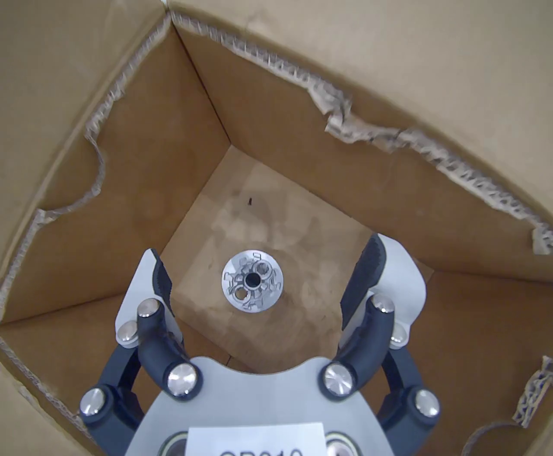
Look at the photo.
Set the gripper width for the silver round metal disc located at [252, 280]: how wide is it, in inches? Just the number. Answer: 2.7
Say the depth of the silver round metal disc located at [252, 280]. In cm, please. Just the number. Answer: 23.1
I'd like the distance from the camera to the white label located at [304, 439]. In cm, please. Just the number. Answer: 4.7
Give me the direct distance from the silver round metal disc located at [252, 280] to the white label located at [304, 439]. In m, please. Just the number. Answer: 0.187
